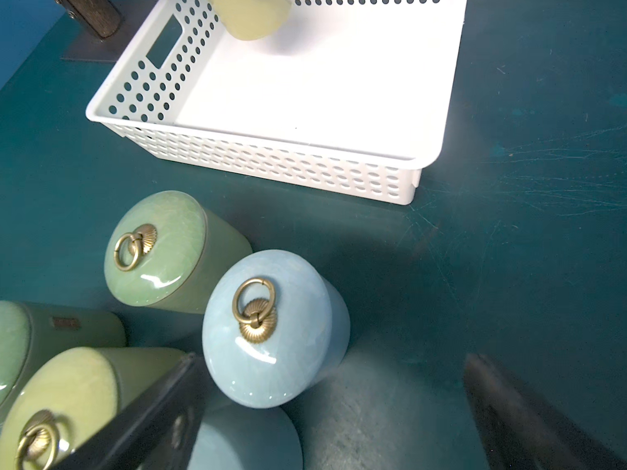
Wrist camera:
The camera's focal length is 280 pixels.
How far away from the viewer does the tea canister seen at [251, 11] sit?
Close to 26.4 cm.
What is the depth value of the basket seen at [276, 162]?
The basket seen at [276, 162] sits about 25.5 cm away.
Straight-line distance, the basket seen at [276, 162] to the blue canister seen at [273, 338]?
Roughly 15.0 cm.
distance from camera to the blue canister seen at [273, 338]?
I'd say 16.1 cm.
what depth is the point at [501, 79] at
The point at [501, 79] sits about 27.6 cm away.
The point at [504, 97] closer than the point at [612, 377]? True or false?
False
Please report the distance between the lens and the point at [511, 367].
The depth is 20.2 cm.
